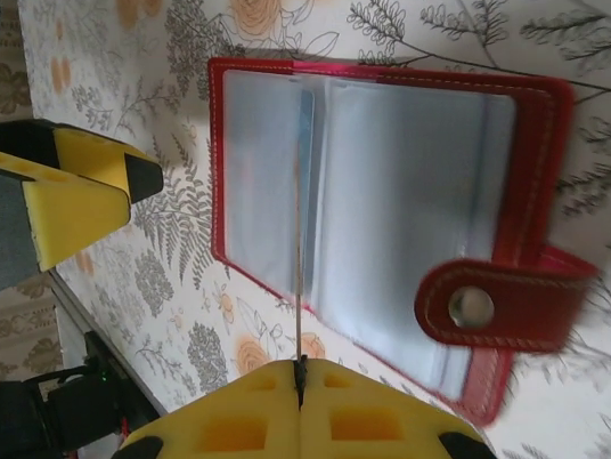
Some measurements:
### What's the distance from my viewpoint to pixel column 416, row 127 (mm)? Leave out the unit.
130

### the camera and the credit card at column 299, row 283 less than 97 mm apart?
no

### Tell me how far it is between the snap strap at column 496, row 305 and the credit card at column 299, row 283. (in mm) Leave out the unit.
92

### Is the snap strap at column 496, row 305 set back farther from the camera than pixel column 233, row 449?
yes

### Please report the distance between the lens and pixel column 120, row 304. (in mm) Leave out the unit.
426

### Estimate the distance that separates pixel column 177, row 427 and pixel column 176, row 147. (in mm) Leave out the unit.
229

